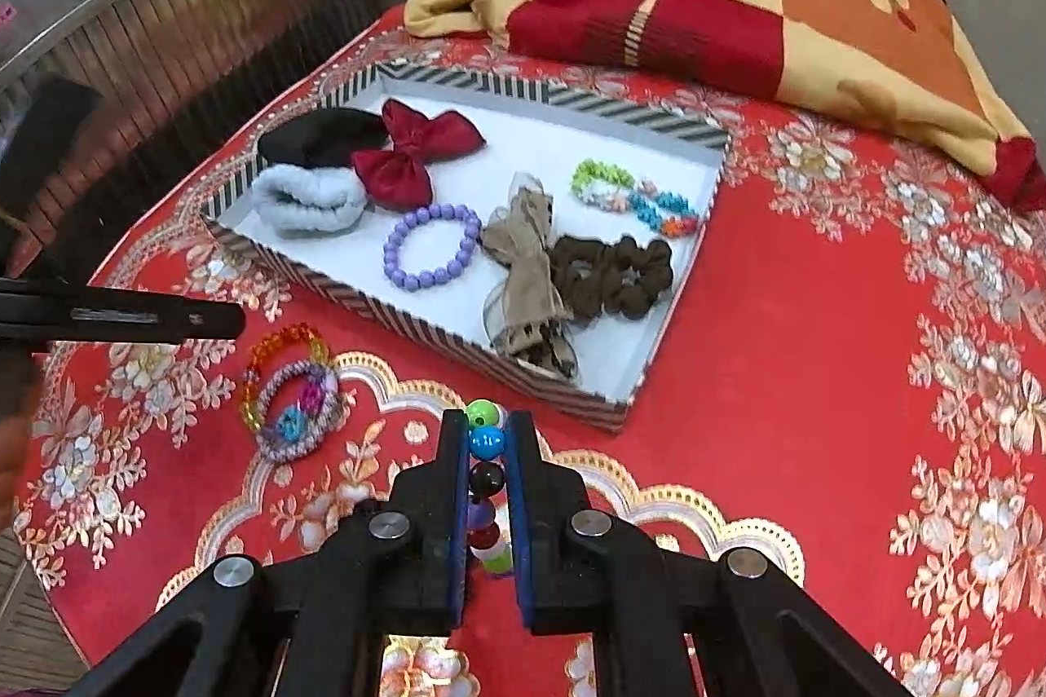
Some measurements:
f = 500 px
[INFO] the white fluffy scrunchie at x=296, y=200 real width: 0.043 m
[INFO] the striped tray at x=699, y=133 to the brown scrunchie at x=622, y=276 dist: 0.144 m
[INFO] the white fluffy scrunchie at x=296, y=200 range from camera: 0.342 m
